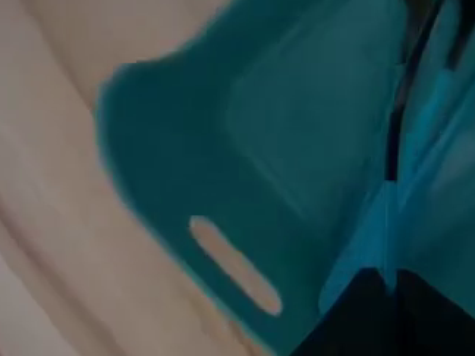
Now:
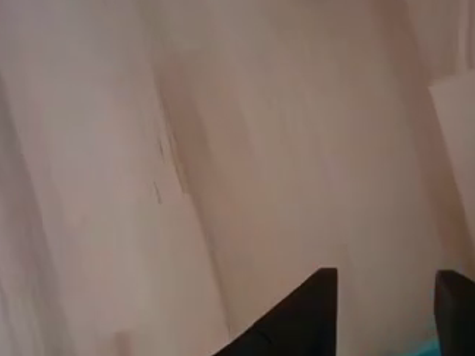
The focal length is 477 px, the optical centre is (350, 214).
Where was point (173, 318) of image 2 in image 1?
[0, 87]
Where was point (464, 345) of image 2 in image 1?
on the gripper
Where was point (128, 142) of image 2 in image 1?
out of view
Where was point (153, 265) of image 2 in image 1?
out of view
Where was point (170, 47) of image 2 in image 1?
out of view
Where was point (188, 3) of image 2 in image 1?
out of view
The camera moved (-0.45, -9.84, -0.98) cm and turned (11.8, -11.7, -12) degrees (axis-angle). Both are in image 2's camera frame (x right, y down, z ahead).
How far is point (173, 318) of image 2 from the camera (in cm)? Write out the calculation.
In image 1: (0, 87)
Lens distortion: too large to triangulate
Estimated depth ≈ 27.1 cm
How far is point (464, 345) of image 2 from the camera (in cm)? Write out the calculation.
In image 1: it moves with the camera, so can't triangulate
Estimated depth ≈ 8.7 cm
